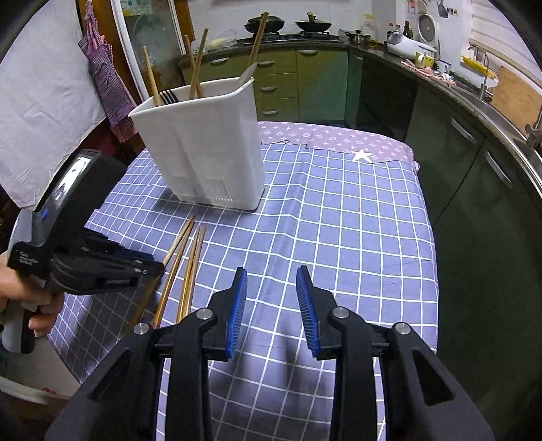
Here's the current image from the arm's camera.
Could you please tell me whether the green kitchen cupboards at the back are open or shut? Shut
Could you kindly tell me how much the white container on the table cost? I'm sorry, but the photo can't tell me what the container cost.
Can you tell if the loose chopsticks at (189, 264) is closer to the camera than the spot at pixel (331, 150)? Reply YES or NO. YES
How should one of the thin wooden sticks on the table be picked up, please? Gently, gripped near its middle
